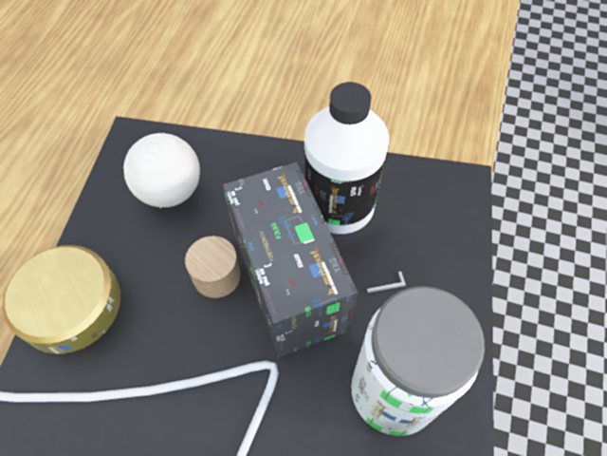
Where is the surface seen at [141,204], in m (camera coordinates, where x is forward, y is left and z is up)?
(0.496, 0.154, 0.022)

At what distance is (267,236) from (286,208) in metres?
0.028

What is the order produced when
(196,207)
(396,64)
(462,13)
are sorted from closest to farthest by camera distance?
1. (196,207)
2. (396,64)
3. (462,13)

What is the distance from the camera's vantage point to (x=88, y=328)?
40.6 cm

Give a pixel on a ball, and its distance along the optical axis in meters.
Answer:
[161, 170], 0.443 meters

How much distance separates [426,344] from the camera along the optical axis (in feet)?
0.950

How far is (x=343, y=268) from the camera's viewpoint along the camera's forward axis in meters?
0.371

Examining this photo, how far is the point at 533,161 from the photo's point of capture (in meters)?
1.600

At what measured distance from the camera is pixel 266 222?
0.391 metres

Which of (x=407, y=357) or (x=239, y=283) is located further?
(x=239, y=283)

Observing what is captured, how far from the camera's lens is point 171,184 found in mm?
449

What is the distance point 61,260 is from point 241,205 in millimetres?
161

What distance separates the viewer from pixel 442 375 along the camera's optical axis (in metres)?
0.281

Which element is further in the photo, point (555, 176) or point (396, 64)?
point (555, 176)

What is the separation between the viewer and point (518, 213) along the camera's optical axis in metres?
1.507

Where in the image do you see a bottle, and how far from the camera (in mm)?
[345,158], 390 mm

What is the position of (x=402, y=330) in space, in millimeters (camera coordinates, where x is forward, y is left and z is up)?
(294, -56, -58)

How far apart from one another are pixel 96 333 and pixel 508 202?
4.447 ft

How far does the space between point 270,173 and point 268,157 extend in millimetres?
114
